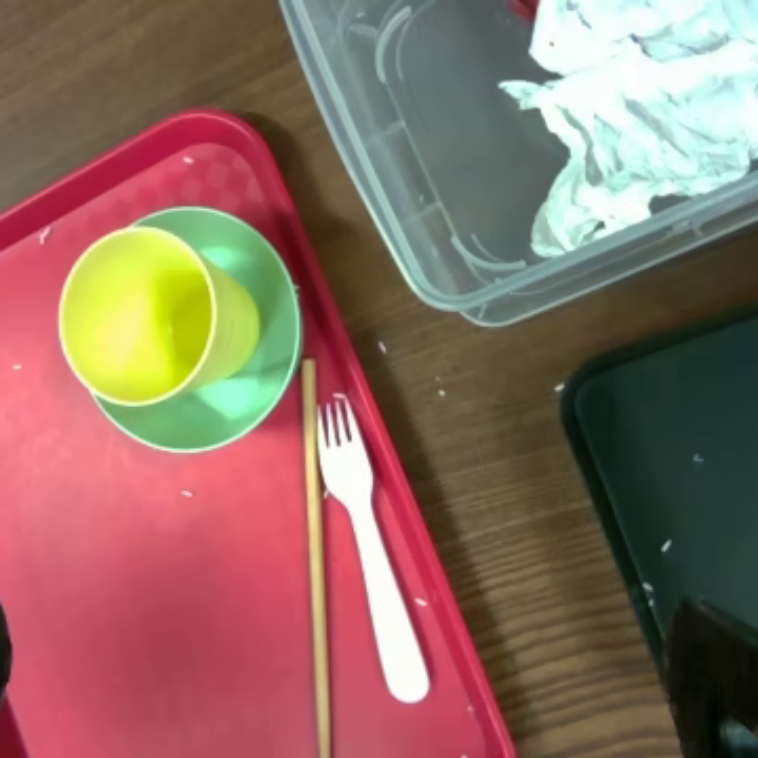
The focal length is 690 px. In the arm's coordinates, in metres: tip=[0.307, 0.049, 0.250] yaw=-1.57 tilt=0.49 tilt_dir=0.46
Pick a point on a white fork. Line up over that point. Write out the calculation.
White fork: pixel (348, 474)
Where the gripper would land: (455, 450)
Error right in the picture ≈ -0.054 m
Error up in the picture ≈ -0.014 m
Picture right, in the arm's axes = (cos(yaw), sin(yaw)) = (cos(-1.57), sin(-1.57)) = (0.001, -1.000)
Picture up, in the arm's axes = (-sin(yaw), cos(yaw)) = (1.000, 0.001)
Move = error right × picture right + error up × picture up = -0.054 × (0.001, -1.000) + (-0.014) × (1.000, 0.001) = (-0.014, 0.054) m
New position = tip + move = (0.307, 0.049) + (-0.014, 0.054) = (0.293, 0.103) m
Length of the move = √((-0.014)² + 0.054²) = 0.056 m
Lined up to begin with (within 0.02 m)? 0.056 ≥ 0.02, so no
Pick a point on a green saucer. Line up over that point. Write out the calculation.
Green saucer: pixel (203, 420)
Where the gripper would land: (455, 450)
Error right in the picture ≈ -0.121 m
Error up in the picture ≈ 0.014 m
Picture right, in the arm's axes = (cos(yaw), sin(yaw)) = (cos(-1.57), sin(-1.57)) = (0.001, -1.000)
Picture up, in the arm's axes = (-sin(yaw), cos(yaw)) = (1.000, 0.001)
Move = error right × picture right + error up × picture up = -0.121 × (0.001, -1.000) + 0.014 × (1.000, 0.001) = (0.014, 0.121) m
New position = tip + move = (0.307, 0.049) + (0.014, 0.121) = (0.321, 0.170) m
Length of the move = √(0.014² + 0.121²) = 0.122 m
Lined up to begin with (within 0.02 m)? 0.122 ≥ 0.02, so no
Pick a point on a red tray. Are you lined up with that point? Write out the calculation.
Red tray: pixel (146, 577)
Where the gripper would land: (455, 450)
Error right in the picture ≈ -0.175 m
Error up in the picture ≈ -0.080 m
Picture right, in the arm's axes = (cos(yaw), sin(yaw)) = (cos(-1.57), sin(-1.57)) = (0.001, -1.000)
Picture up, in the arm's axes = (-sin(yaw), cos(yaw)) = (1.000, 0.001)
Move = error right × picture right + error up × picture up = -0.175 × (0.001, -1.000) + (-0.080) × (1.000, 0.001) = (-0.080, 0.175) m
New position = tip + move = (0.307, 0.049) + (-0.080, 0.175) = (0.227, 0.224) m
Length of the move = √((-0.080)² + 0.175²) = 0.192 m
Lined up (within 0.02 m)? 0.192 ≥ 0.02, so no
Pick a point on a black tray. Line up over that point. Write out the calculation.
Black tray: pixel (693, 409)
Where the gripper would land: (455, 450)
Error right in the picture ≈ 0.111 m
Error up in the picture ≈ 0.023 m
Picture right, in the arm's axes = (cos(yaw), sin(yaw)) = (cos(-1.57), sin(-1.57)) = (0.001, -1.000)
Picture up, in the arm's axes = (-sin(yaw), cos(yaw)) = (1.000, 0.001)
Move = error right × picture right + error up × picture up = 0.111 × (0.001, -1.000) + 0.023 × (1.000, 0.001) = (0.023, -0.111) m
New position = tip + move = (0.307, 0.049) + (0.023, -0.111) = (0.330, -0.062) m
Length of the move = √(0.023² + (-0.111)²) = 0.113 m
Lined up to begin with (within 0.02 m)? 0.113 ≥ 0.02, so no
